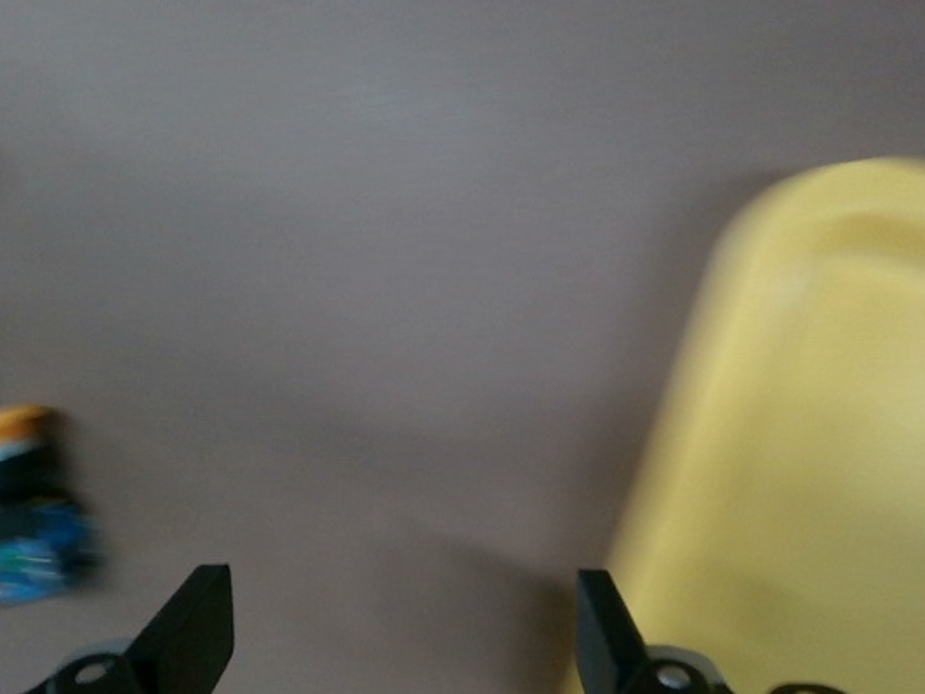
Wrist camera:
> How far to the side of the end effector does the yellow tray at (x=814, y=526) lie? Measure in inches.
right by 5.2 inches
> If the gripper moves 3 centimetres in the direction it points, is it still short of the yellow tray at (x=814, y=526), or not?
yep
